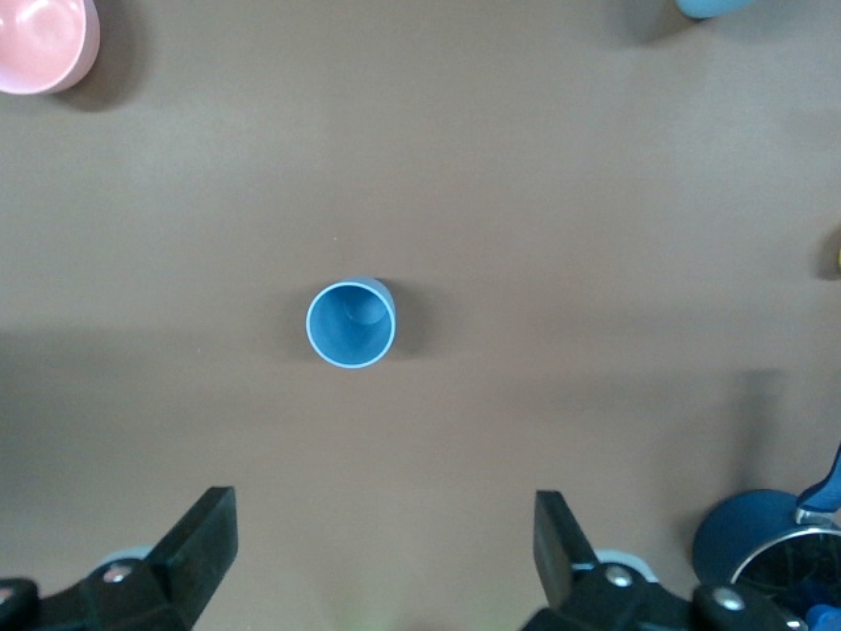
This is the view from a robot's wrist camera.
fingertips → the blue cup near [351, 318]: 38.5 cm.
